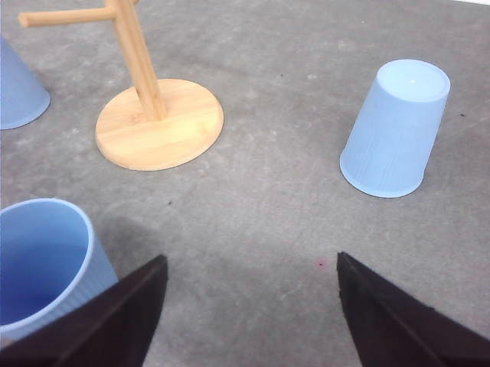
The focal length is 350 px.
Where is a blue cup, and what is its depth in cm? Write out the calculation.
Position in the image: (385, 154)
Opposite edges: (369, 194), (426, 63)
Size in the image = sqrt((426 - 369)^2 + (194 - 63)^2) = 143 px
Real size ≈ 12.7 cm
Distance from the camera = focal length * real size / size in the image = 350 * 12.7 / 143 = 31.1 cm
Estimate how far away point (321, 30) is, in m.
0.540
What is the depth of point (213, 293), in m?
0.291
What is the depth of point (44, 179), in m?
0.380
